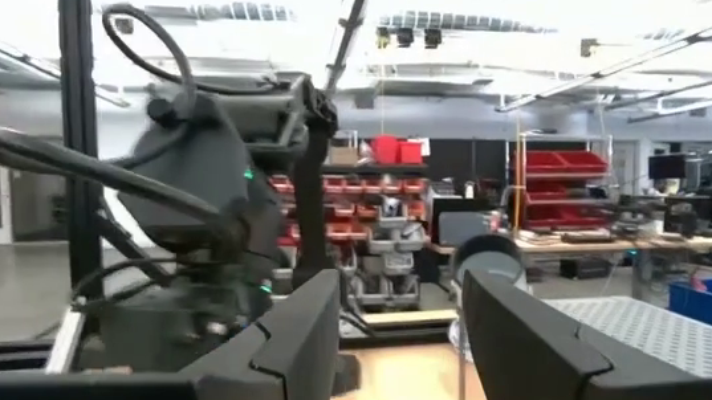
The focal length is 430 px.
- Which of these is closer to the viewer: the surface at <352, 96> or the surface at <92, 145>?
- the surface at <92, 145>
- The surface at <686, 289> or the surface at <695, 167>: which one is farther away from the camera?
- the surface at <695, 167>
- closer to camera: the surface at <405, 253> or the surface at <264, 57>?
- the surface at <405, 253>
